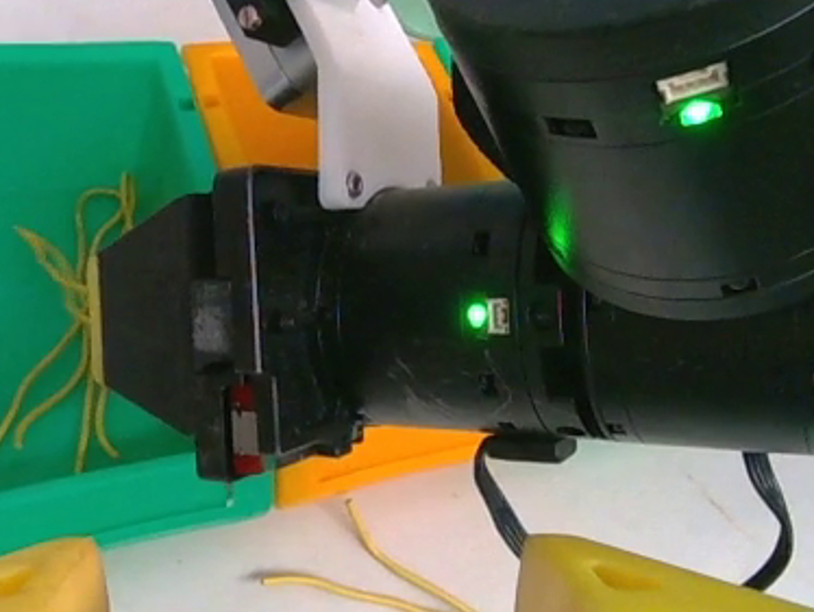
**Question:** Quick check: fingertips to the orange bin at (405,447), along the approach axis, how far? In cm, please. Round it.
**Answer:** 19 cm

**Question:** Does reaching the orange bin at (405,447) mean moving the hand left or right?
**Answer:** Right

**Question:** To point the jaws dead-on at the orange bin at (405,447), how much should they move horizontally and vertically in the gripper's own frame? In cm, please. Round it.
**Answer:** 4 cm to the right, then 13 cm down

